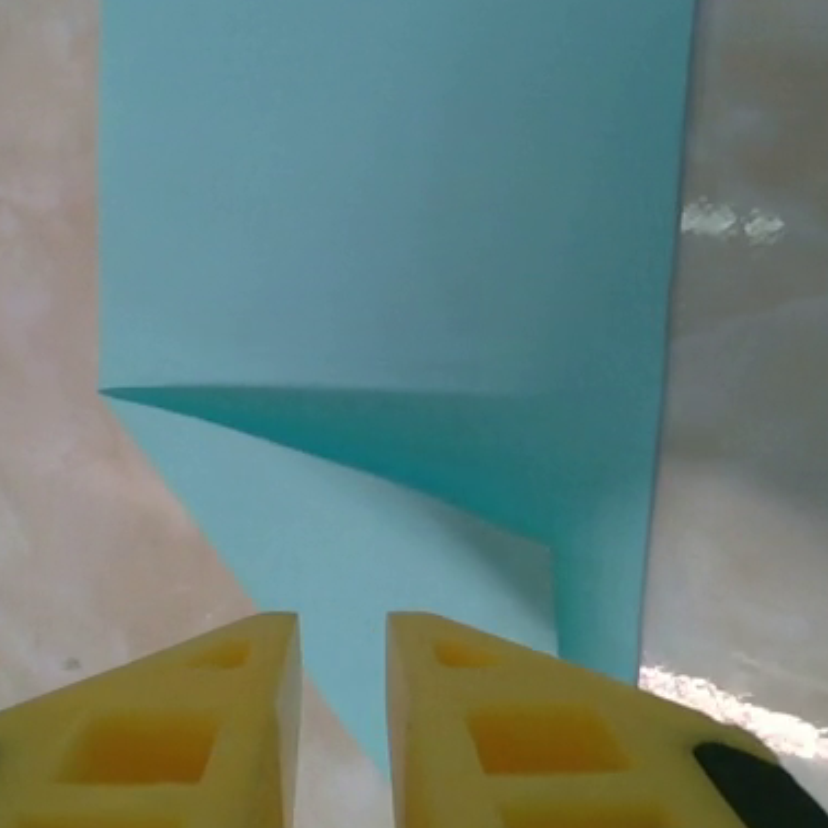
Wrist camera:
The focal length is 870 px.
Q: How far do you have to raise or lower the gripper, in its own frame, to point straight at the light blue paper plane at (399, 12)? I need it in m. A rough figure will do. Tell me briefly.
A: Move the gripper 0.06 meters up.
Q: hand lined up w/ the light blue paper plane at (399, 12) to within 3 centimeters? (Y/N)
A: N
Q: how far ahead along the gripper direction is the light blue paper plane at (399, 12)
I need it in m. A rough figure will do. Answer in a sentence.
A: The along-axis distance from the fingertips to the light blue paper plane at (399, 12) works out to 0.07 meters.
